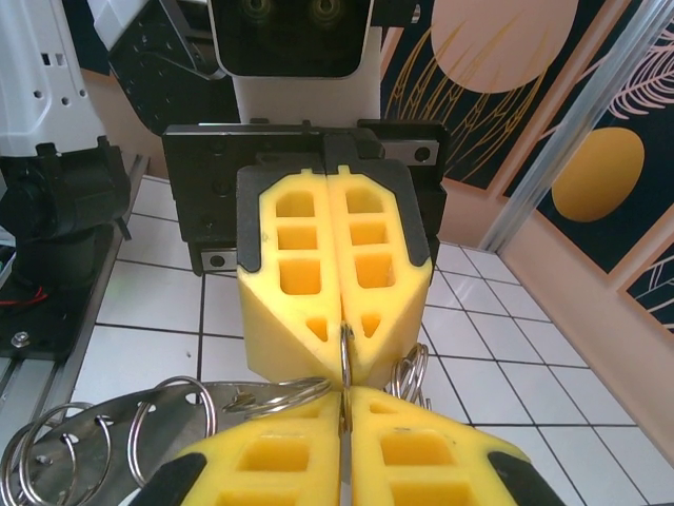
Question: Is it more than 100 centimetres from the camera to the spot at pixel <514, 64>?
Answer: no

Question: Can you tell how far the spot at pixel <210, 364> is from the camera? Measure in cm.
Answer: I'd say 40.5 centimetres.

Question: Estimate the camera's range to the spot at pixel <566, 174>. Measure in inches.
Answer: 32.0 inches from the camera.

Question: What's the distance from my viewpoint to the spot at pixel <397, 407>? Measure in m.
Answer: Estimated at 0.079 metres.

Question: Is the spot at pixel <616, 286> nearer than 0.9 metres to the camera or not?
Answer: yes

